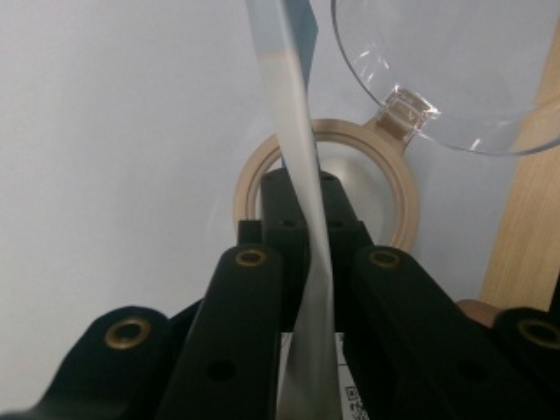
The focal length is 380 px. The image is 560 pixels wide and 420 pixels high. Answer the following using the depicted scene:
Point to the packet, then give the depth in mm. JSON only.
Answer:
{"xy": [294, 114], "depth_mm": 99}

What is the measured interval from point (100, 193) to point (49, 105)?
0.264 feet

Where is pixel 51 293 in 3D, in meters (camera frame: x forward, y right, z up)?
(0.272, -0.167, -0.061)

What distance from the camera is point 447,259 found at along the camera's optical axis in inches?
9.70

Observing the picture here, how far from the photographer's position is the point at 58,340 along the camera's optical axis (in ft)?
0.881

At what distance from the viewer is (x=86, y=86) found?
280mm

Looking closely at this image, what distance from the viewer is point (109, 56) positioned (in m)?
0.280

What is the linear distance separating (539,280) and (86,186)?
1.053 feet

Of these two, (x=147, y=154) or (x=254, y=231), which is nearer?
(x=254, y=231)

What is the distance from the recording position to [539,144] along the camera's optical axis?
111 mm

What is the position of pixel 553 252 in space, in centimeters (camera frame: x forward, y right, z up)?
(25.4, 18.2, -2.9)

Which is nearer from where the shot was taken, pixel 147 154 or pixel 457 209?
pixel 457 209

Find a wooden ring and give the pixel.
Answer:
(403, 189)

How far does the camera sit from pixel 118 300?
0.266 metres

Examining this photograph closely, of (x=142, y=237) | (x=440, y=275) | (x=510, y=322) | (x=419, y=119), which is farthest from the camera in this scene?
(x=142, y=237)

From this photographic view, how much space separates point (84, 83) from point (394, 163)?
241mm

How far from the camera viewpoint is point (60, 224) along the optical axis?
0.275 metres

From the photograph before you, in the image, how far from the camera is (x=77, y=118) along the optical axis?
27.9cm

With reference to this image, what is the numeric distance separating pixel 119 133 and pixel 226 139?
0.080m

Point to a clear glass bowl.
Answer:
(469,79)
